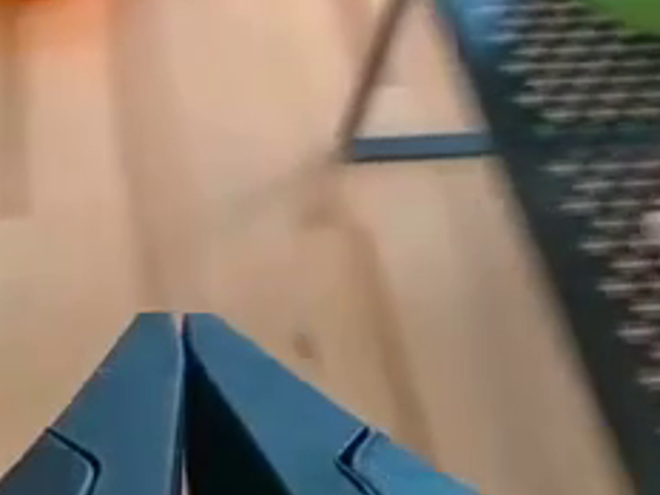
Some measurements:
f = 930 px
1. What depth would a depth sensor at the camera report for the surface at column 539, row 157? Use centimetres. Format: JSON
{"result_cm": 35.2}
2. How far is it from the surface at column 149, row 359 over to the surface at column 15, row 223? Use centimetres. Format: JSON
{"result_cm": 40.2}
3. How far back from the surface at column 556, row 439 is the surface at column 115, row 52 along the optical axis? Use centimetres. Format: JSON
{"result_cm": 7.6}
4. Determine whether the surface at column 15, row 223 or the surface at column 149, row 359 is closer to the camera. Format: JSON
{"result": "surface at column 149, row 359"}
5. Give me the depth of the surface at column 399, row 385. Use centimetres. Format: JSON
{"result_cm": 46.4}
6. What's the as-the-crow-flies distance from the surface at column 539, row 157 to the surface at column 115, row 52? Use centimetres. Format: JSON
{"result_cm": 29.0}
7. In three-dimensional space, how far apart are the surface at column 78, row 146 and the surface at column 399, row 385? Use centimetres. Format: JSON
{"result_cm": 21.2}
